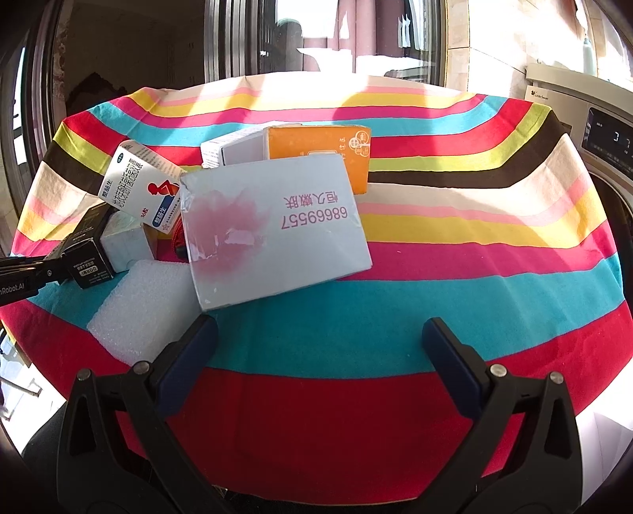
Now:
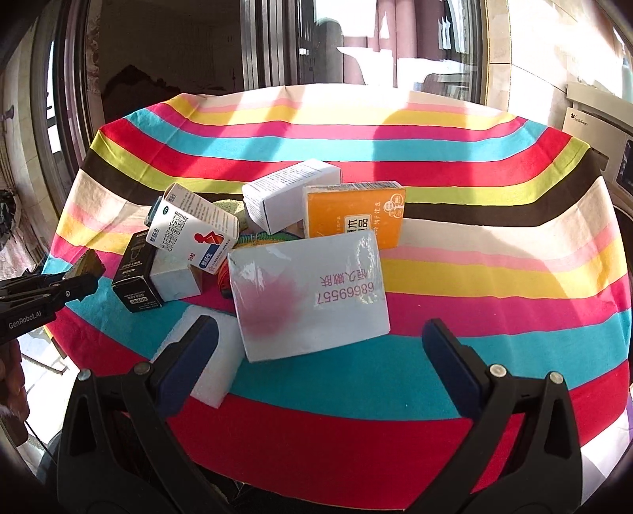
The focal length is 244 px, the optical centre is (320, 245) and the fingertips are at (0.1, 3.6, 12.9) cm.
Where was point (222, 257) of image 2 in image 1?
[177, 212]
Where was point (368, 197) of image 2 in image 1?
[332, 133]
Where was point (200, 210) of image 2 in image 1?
[156, 161]
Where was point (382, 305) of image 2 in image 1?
[359, 233]
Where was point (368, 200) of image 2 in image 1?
[332, 135]
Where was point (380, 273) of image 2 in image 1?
[353, 201]
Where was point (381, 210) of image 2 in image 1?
[347, 147]
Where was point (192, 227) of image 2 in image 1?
[146, 175]
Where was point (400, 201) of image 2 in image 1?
[366, 138]
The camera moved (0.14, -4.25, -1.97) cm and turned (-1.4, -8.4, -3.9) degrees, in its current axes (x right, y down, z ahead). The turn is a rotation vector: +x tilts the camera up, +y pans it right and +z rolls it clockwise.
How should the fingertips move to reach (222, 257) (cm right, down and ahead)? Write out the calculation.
Match in image 1: (177, 212)
Lens distortion: too large to triangulate
Estimated depth ≈ 18.1 cm
Right of the camera ≈ -7.7 cm
Down from the camera ≈ 0.9 cm
From the fingertips = (right, down, depth) - fingertips = (-7.7, 0.9, 18.1) - (0.1, 3.6, 12.9) = (-7.8, -2.7, 5.2) cm
Between the fingers? no
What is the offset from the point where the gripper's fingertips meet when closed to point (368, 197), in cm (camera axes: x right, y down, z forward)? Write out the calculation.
Match in image 1: (332, 133)
Lens distortion: too large to triangulate
Estimated depth ≈ 16.1 cm
Right of the camera ≈ 3.3 cm
Down from the camera ≈ -3.3 cm
From the fingertips = (right, down, depth) - fingertips = (3.3, -3.3, 16.1) - (0.1, 3.6, 12.9) = (3.2, -6.9, 3.2) cm
Between the fingers? no
